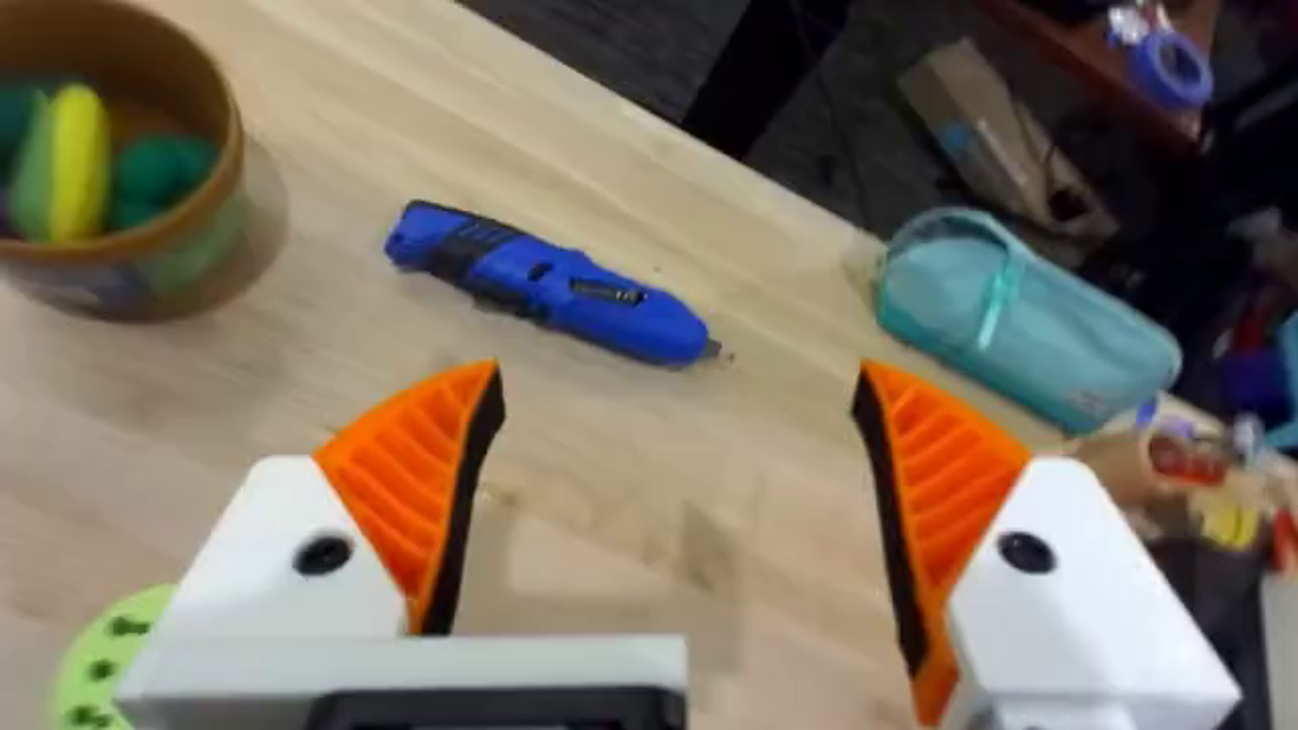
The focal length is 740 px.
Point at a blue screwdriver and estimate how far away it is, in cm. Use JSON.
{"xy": [524, 274], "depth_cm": 48.4}
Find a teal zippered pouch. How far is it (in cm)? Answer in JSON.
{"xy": [980, 303], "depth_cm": 59.3}
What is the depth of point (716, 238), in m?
0.61
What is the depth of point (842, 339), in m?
0.62
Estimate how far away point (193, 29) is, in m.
0.51
